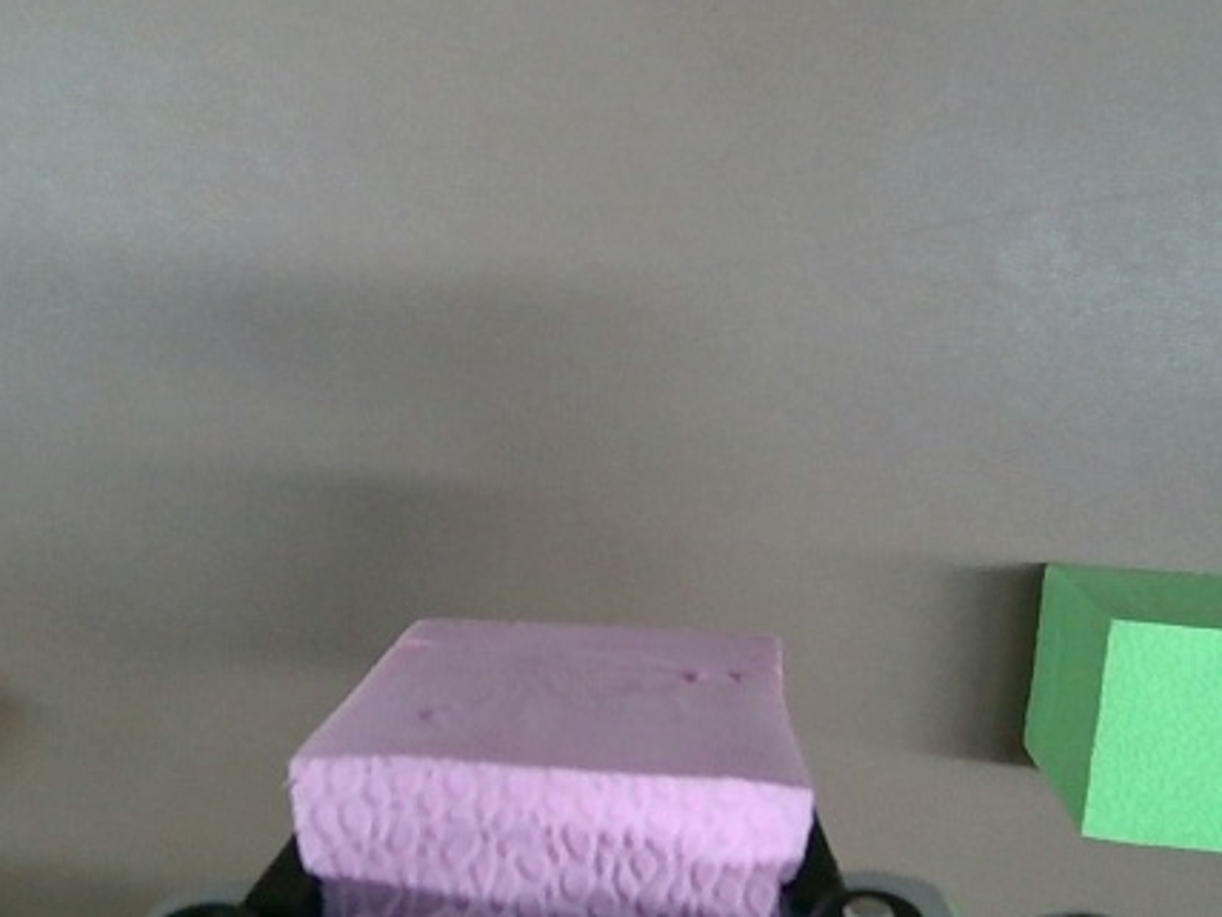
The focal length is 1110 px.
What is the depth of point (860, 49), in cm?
33.3
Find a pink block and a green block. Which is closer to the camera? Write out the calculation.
Pink block: at (558, 815), depth: about 12.1 cm
Green block: at (1186, 709), depth: about 28.6 cm
Comparison: 12.1 < 28.6
Closer to the camera: pink block
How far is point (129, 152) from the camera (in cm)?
36.0
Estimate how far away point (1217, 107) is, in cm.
32.4
